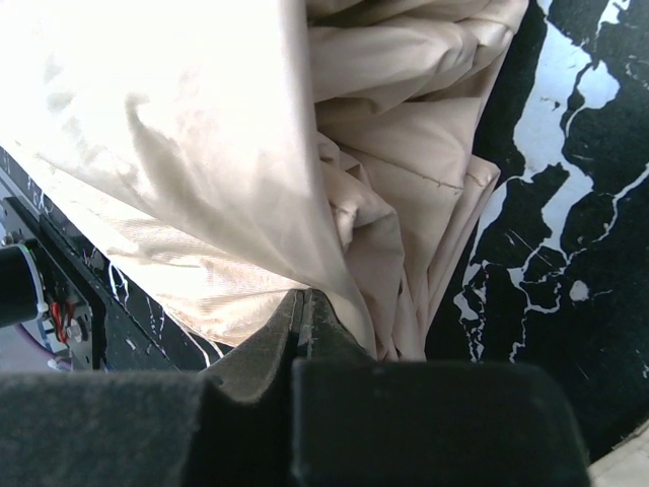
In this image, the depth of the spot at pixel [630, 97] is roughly 8.5 cm.
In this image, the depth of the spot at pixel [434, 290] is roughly 11.5 cm.
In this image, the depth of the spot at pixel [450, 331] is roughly 12.2 cm.
